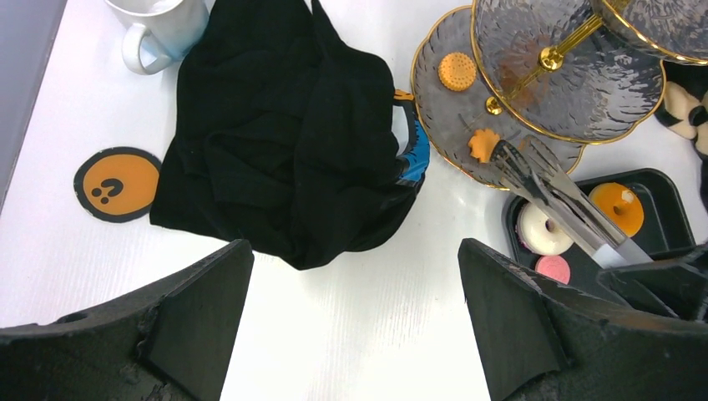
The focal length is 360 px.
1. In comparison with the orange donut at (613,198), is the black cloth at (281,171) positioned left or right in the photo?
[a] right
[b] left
[b] left
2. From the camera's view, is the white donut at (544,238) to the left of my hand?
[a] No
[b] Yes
[a] No
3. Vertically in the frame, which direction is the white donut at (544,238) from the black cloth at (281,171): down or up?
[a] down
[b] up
[a] down
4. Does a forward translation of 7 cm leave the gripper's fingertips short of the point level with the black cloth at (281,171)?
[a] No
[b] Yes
[b] Yes
